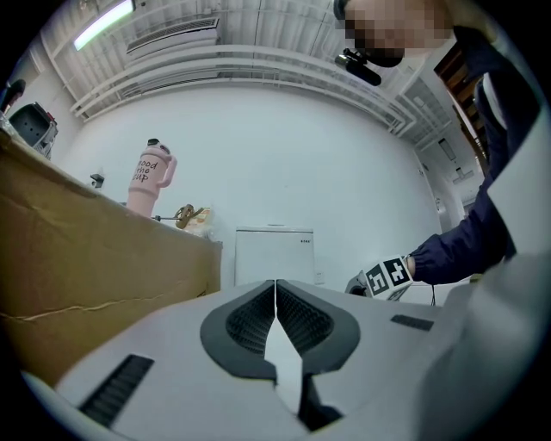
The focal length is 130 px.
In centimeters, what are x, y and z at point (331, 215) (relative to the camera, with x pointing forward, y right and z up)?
(91.2, 40.7, 2.3)

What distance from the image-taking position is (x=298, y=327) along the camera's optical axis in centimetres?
7.6

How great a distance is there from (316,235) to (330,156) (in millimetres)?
739

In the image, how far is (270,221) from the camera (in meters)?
0.815

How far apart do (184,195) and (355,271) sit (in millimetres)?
1317

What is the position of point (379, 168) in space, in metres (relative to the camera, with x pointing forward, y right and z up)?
(1.184, 1.166, 0.569)

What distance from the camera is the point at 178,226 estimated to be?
0.494 m

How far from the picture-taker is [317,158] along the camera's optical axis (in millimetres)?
1019

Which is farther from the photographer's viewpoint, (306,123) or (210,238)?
(306,123)

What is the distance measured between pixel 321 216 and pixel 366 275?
688 mm

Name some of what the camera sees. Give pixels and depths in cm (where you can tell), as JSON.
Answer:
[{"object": "toilet tank", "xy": [276, 254], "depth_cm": 54.7}, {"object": "pink tumbler", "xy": [151, 177]}]

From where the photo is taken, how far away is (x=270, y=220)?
816 mm

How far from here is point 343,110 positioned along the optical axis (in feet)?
4.489

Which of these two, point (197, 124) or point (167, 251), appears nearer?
point (167, 251)

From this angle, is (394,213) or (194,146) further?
(394,213)

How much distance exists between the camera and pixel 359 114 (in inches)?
57.59

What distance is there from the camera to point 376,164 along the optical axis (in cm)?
119.2

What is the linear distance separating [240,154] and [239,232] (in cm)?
65.1
